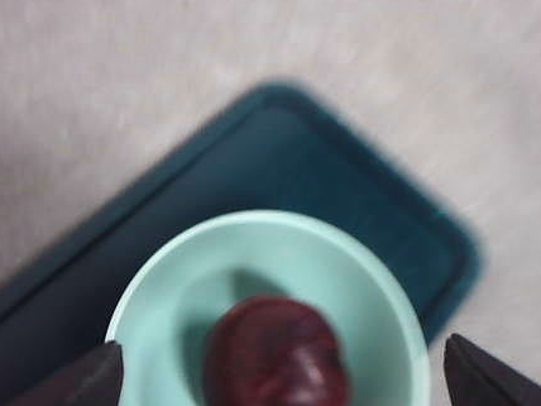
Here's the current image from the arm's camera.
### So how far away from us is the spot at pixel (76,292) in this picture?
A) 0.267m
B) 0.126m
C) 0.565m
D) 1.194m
A

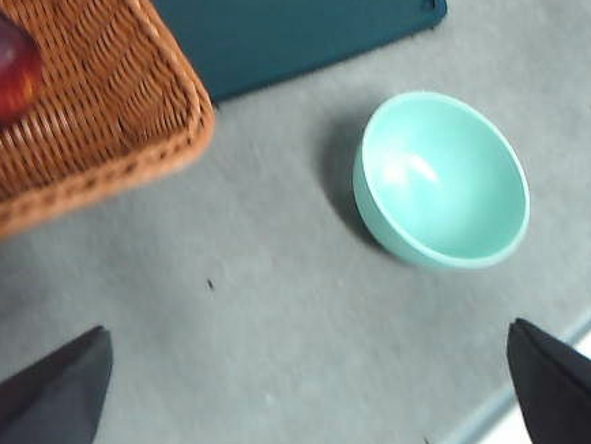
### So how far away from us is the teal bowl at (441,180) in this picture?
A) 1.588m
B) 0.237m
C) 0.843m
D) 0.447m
D

